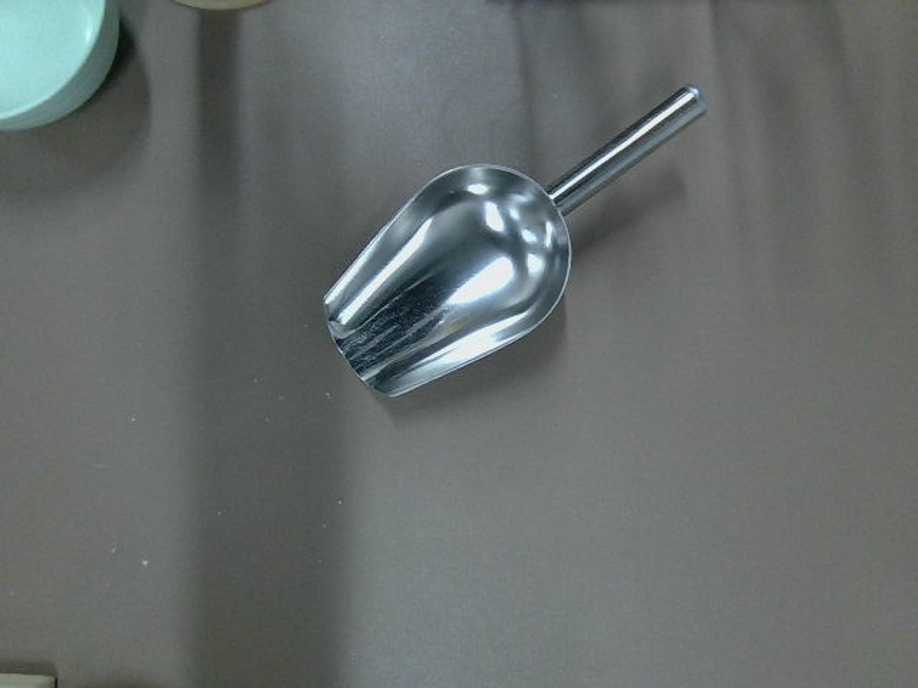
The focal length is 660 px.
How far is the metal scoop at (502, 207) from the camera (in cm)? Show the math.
Actual span ≈ 8.0 cm
Edges: (462, 166), (568, 273)
Apparent span = √((568 − 462)² + (273 − 166)²) = 151 px
Distance from the camera = focal length × actual span ÷ apparent span = 660 × 8.0 ÷ 151 = 35.0 cm
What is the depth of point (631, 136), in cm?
34.4
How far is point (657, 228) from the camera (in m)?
0.390
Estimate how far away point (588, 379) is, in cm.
38.5
